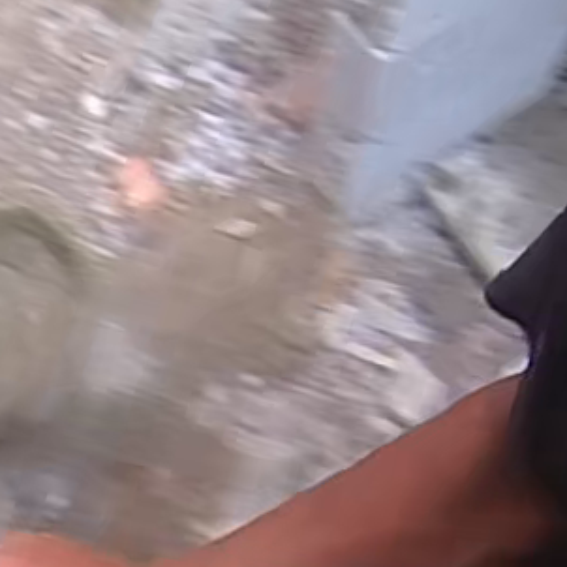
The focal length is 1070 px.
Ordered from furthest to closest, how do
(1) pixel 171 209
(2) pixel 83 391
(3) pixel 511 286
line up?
(1) pixel 171 209 → (2) pixel 83 391 → (3) pixel 511 286

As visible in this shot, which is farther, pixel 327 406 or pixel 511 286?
pixel 327 406

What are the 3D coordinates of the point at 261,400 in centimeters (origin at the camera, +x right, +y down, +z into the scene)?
(-3.0, 15.8, 145.9)

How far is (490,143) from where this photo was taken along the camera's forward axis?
1613 millimetres

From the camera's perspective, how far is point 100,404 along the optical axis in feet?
4.61

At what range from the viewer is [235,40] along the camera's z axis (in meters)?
1.65

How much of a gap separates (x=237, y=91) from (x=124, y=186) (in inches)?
9.35

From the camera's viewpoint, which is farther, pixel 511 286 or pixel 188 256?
pixel 188 256

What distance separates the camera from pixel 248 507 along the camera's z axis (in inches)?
55.78

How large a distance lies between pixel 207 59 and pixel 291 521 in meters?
1.17

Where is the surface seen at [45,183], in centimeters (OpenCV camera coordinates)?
(-35.1, -14.8, 154.9)

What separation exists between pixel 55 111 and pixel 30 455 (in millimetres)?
543

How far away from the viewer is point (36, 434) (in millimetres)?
1364

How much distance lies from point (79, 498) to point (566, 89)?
2.988 ft

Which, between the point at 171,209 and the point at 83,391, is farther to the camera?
the point at 171,209

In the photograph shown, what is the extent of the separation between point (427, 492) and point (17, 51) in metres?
1.31

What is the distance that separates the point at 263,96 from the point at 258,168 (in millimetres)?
129

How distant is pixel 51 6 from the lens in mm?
1670

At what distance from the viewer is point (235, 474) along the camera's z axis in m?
1.43

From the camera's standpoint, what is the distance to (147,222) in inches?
60.04

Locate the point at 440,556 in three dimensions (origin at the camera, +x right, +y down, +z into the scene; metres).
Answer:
(0.075, 0.131, 0.529)

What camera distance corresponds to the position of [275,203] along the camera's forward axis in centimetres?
154.2

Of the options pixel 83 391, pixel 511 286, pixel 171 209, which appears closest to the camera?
pixel 511 286
